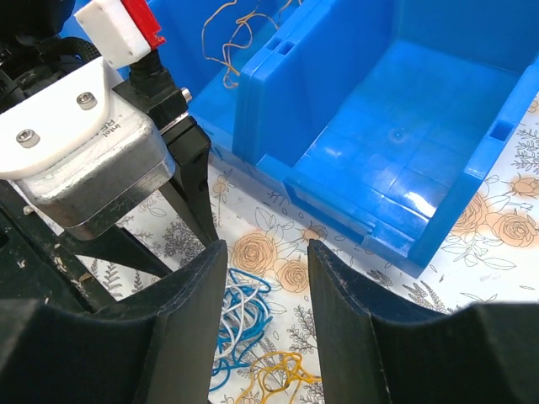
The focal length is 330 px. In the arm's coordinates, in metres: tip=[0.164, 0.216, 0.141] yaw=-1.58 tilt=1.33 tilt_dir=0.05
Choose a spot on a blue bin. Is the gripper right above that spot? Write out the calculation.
Blue bin: at (371, 109)
Spot straight below the gripper: (306, 299)
Gap right in the picture ~ 0.072 m
Gap up in the picture ~ 0.176 m
Picture right, in the arm's axes = (cos(yaw), sin(yaw)) = (cos(-1.58), sin(-1.58)) = (-0.009, -1.000)
Picture up, in the arm's axes = (-sin(yaw), cos(yaw)) = (1.000, -0.009)
Move = gap right * picture right + gap up * picture up = 0.072 * (-0.009, -1.000) + 0.176 * (1.000, -0.009) = (0.175, -0.074) m
Goal = tip + move = (0.164, 0.216) + (0.175, -0.074) = (0.339, 0.142) m
Distance to move = sqrt(0.175**2 + (-0.074)**2) = 0.190 m
Lined up (within 0.02 m)? 0.190 >= 0.02, so no
